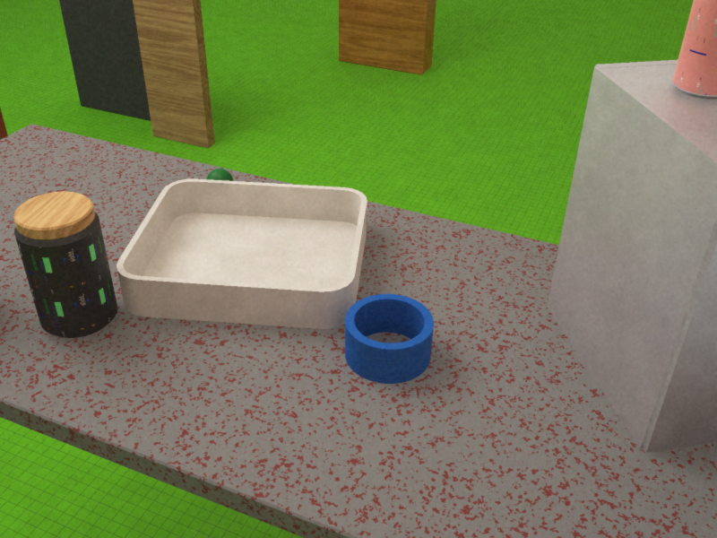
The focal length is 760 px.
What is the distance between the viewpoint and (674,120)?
0.64 metres

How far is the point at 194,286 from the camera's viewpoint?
857 mm

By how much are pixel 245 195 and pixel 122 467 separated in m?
0.79

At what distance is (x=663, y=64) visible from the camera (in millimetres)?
756

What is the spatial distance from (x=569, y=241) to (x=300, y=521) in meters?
0.42

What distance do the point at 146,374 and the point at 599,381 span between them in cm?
48.2

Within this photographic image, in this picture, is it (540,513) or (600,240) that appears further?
(600,240)

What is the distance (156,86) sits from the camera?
107.61 inches

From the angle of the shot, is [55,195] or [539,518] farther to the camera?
[55,195]

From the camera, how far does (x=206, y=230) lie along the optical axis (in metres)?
1.04

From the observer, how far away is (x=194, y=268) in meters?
0.97

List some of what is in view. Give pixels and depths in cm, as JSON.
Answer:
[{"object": "jar", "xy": [65, 264], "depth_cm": 79.6}, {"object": "bin", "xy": [248, 252], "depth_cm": 100.0}]

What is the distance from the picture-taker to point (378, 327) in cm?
86.7

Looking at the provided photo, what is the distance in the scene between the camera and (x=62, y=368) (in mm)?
814

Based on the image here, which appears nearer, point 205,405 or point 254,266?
point 205,405

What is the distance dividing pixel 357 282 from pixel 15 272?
0.43 m

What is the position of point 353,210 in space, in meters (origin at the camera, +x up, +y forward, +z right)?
(0.081, 1.050, -0.007)

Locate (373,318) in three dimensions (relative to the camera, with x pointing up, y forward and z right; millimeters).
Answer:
(-56, 857, 17)
